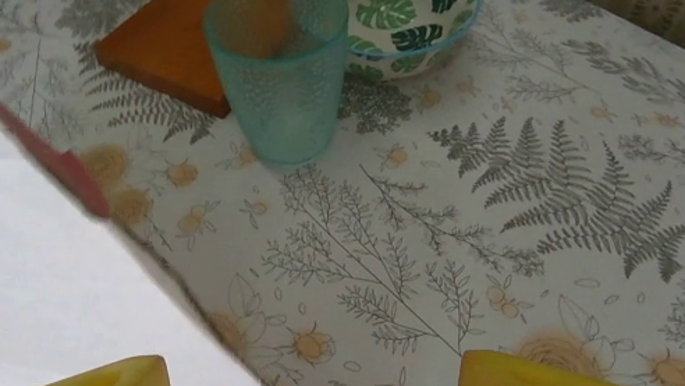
**Seen from the camera, does reaching the teal cup from its right put the hand between the orange-brown block at (159, 48) and the teal cup?**
no

**From the camera's angle, does the teal cup head right if it's pushed at the orange-brown block at (159, 48)?**
no

